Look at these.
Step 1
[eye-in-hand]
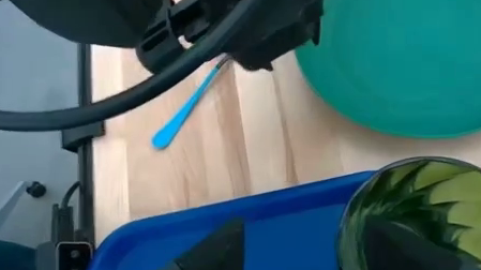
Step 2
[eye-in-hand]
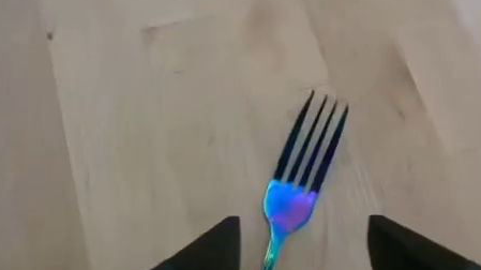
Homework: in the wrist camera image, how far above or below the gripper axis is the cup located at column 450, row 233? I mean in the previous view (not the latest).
Just 4.2 centimeters down.
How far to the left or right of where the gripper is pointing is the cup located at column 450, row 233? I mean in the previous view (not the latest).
Roughly 8.7 centimeters right.
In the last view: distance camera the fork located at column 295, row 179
17.2 centimeters or so.
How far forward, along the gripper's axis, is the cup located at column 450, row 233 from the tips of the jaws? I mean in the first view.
6.7 centimeters more.
